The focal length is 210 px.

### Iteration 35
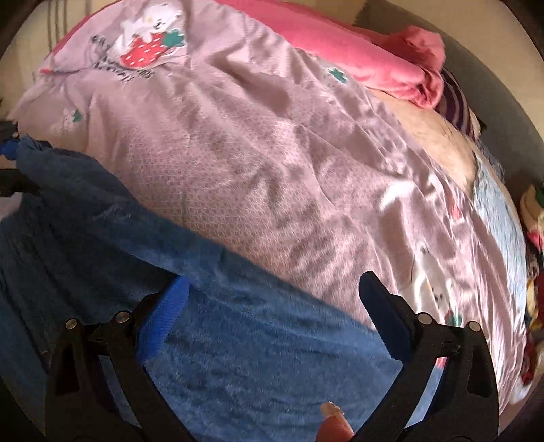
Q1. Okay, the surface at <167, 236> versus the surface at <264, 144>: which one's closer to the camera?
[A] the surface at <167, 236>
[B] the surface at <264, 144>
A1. A


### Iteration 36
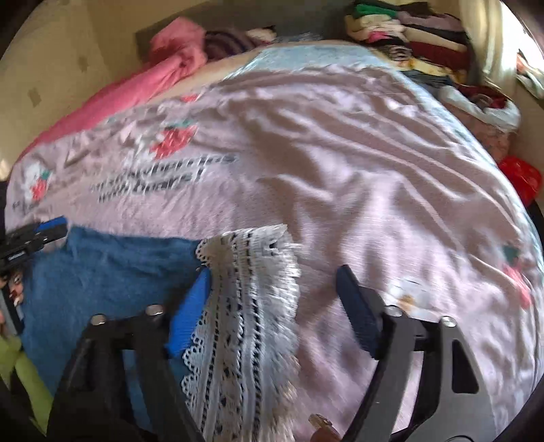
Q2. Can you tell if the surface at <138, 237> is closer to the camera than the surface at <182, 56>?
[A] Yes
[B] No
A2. A

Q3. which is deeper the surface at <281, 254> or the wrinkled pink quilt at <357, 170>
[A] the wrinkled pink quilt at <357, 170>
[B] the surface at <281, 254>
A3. A

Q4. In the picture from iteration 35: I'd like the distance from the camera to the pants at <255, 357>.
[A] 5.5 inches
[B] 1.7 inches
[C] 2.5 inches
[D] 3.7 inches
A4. D

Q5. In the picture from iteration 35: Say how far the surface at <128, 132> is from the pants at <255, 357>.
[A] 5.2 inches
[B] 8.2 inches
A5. B

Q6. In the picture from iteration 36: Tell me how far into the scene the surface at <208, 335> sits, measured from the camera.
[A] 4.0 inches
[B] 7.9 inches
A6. A

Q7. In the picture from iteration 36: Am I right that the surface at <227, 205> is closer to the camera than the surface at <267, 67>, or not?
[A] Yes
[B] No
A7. A

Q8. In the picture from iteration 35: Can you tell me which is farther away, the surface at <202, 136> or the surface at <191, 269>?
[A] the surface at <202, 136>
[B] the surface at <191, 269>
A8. A

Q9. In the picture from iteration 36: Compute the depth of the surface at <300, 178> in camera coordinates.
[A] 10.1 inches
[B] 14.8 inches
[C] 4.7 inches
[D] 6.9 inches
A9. D

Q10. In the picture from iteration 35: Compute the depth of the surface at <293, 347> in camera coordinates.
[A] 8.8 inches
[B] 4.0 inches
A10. B

